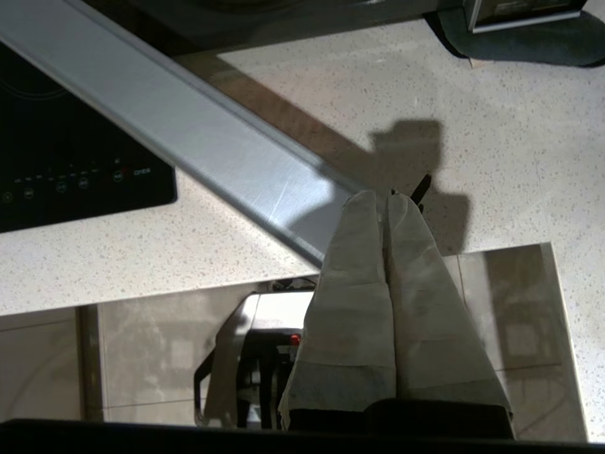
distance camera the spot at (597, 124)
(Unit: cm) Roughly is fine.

39 centimetres

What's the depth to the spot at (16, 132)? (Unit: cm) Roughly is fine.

54 centimetres

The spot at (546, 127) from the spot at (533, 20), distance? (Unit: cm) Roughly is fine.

11 centimetres

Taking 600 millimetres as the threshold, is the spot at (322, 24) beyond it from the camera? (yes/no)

no

